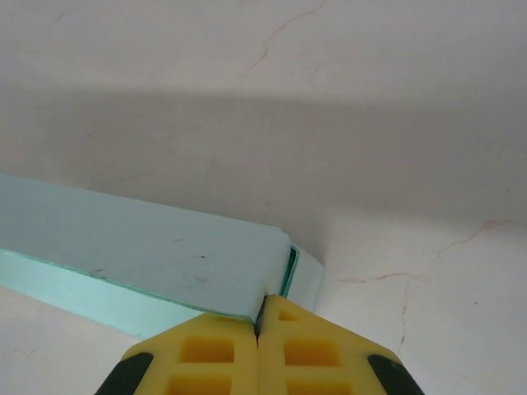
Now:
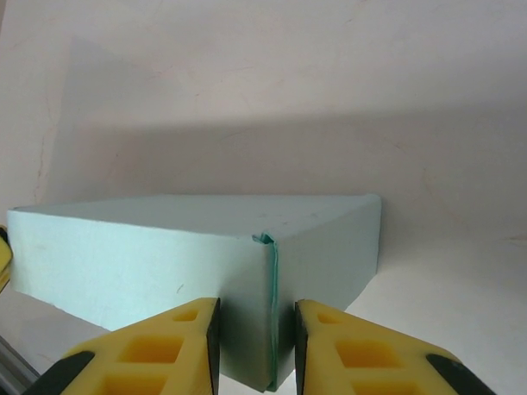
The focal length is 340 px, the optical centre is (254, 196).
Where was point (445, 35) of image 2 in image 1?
[302, 120]
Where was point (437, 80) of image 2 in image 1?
[296, 155]
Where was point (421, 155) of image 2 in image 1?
[283, 214]
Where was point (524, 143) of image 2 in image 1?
[350, 211]
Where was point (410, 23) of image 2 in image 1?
[278, 105]
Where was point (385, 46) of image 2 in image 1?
[259, 120]
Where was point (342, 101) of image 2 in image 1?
[224, 161]
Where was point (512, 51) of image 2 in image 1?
[344, 141]
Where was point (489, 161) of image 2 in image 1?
[328, 223]
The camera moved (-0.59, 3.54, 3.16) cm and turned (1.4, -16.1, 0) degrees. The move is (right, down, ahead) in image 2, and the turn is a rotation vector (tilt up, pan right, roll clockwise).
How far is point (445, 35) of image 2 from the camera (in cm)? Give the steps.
Match in image 1: (302, 120)
Lens distortion: small
With the camera's turn undone = (302, 120) rotated by (-1.4, 16.1, 0) degrees = (406, 123)
Parallax in y = 123 - 35 = 88 px
Pixels from centre = 123 - 196 = -73 px
Depth = (focal length × move down - pixels from centre × move ahead) / parallax = (340 × 3.54 - (-73) × 3.16) / 88 = (1203.6 - (-230.68)) / 88 = 1434.28 / 88 = 16.3 cm
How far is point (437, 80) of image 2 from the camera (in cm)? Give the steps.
Match in image 1: (296, 155)
Lens distortion: small
With the camera's turn undone = (296, 155) rotated by (-1.4, 16.1, 0) degrees = (399, 161)
Parallax in y = 161 - 80 = 81 px
Pixels from centre = 161 - 196 = -35 px
Depth = (focal length × move down - pixels from centre × move ahead) / parallax = (340 × 3.54 - (-35) × 3.16) / 81 = (1203.6 - (-110.6)) / 81 = 1314.2 / 81 = 16.2 cm
